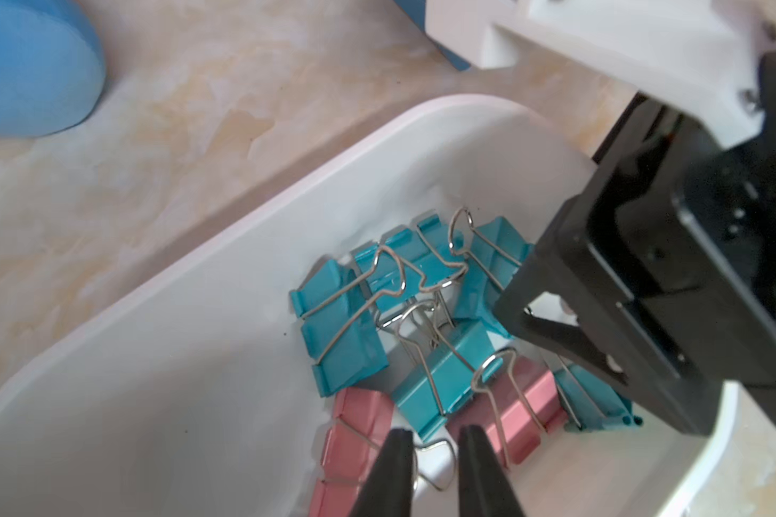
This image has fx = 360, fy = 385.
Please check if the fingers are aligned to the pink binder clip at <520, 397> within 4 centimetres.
no

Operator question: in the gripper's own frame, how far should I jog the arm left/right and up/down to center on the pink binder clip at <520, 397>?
right 0.038 metres, down 0.036 metres

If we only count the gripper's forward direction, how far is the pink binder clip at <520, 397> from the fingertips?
around 0.048 metres

